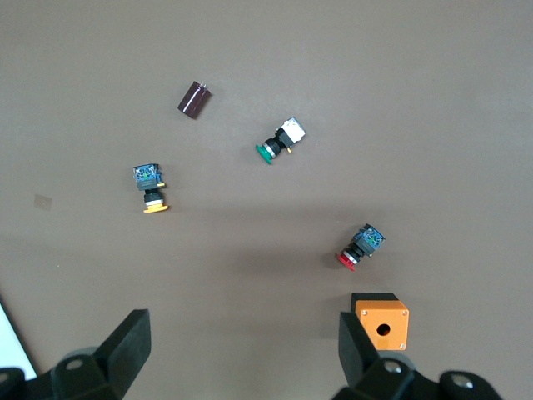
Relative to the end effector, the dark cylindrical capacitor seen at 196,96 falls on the left.
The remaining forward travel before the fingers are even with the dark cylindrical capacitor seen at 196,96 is 0.36 metres.
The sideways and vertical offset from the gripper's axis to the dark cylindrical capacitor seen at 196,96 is 0.10 metres left and 0.18 metres up.
